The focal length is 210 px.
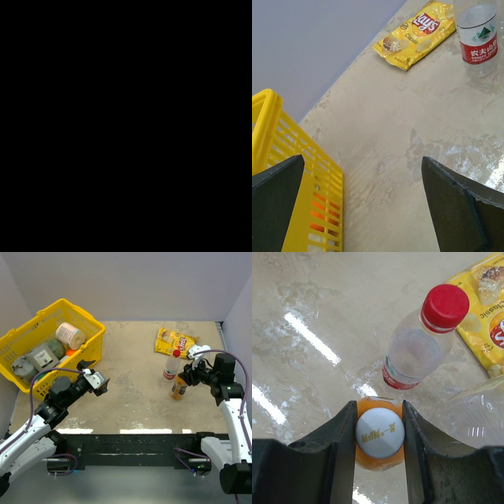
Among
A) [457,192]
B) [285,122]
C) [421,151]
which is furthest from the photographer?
[421,151]

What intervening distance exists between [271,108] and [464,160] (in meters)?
0.320

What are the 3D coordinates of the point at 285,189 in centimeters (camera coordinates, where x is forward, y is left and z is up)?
(11.6, 5.3, -3.6)

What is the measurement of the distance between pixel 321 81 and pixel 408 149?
0.402 meters

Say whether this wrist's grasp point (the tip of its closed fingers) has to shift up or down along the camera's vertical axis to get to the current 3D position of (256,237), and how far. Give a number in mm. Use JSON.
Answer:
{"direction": "down", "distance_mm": 23}

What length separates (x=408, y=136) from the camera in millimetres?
438

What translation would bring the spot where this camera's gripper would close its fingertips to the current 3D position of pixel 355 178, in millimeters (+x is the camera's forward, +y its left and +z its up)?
(291, 36, -88)

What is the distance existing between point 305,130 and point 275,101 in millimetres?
338

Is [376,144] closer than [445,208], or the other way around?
[445,208]

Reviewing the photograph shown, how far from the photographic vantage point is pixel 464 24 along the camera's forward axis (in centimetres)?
34.6

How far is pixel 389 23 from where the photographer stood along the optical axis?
0.733m

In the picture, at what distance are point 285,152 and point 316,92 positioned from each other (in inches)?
16.40

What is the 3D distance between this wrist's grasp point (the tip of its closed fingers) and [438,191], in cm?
5.8

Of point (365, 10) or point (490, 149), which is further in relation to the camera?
point (365, 10)

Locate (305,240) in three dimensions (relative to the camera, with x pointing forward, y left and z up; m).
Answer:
(0.277, 0.101, -0.159)

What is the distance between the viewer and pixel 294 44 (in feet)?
1.885

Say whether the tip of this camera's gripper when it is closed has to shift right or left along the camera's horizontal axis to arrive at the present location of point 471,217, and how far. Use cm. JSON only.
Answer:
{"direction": "right", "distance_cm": 4.6}

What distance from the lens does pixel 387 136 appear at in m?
0.463

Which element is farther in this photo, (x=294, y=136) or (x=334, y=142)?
(x=334, y=142)

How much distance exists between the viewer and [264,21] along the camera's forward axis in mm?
506

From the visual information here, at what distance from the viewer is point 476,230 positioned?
0.236ft

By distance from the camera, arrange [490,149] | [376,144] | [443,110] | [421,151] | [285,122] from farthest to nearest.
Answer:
1. [376,144]
2. [443,110]
3. [421,151]
4. [490,149]
5. [285,122]

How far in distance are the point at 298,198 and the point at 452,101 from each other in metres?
0.345

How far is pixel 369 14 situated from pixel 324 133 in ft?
1.443

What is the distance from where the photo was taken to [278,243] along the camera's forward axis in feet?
0.350

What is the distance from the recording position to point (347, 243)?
0.369m

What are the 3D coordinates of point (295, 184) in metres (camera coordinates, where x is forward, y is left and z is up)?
(0.132, 0.054, -0.038)
